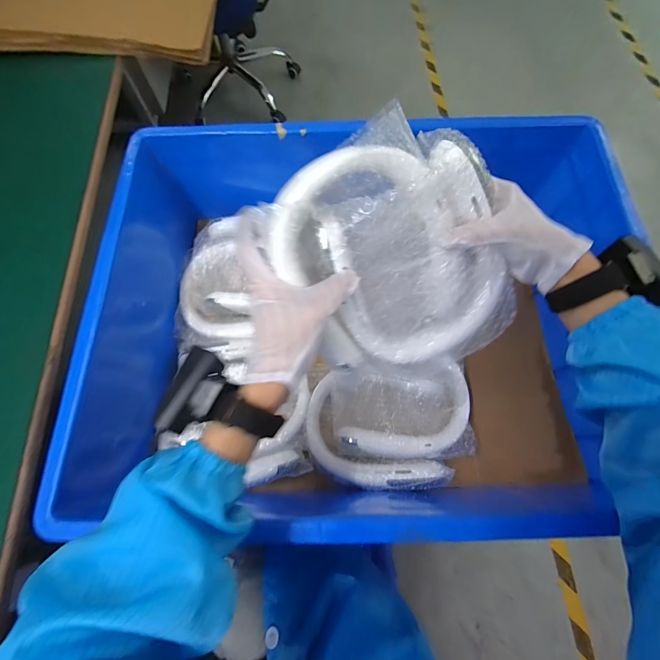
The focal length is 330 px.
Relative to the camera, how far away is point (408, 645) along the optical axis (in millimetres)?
430

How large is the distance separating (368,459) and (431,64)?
2.01 meters

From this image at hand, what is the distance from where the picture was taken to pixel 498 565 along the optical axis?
93.8cm

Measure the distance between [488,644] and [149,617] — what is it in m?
1.07

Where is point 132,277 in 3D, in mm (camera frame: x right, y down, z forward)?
(-350, -92, 579)

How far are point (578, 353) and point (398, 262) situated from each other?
0.616ft

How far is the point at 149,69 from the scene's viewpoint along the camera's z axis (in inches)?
49.62

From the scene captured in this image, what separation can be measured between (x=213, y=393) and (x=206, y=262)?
0.41 m

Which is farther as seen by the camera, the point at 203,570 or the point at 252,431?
the point at 252,431

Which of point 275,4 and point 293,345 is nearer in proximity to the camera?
point 293,345

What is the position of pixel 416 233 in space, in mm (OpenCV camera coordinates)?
(79, -89, 299)

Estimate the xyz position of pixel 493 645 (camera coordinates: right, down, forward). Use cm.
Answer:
(42.8, 82.8, 85.7)

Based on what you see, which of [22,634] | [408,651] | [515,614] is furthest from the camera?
[515,614]

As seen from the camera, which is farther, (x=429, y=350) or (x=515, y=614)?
(x=515, y=614)

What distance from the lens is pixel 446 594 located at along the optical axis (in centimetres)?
92.0

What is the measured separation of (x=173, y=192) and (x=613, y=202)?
68.3 cm

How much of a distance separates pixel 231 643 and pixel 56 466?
333mm

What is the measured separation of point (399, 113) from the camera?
0.28 metres

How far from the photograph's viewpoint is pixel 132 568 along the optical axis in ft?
0.67

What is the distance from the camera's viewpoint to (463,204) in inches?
11.57

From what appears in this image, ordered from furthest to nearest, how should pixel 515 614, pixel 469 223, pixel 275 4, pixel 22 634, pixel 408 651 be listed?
pixel 275 4, pixel 515 614, pixel 408 651, pixel 469 223, pixel 22 634

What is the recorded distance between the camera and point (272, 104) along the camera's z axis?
1467 mm

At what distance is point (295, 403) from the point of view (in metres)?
0.52
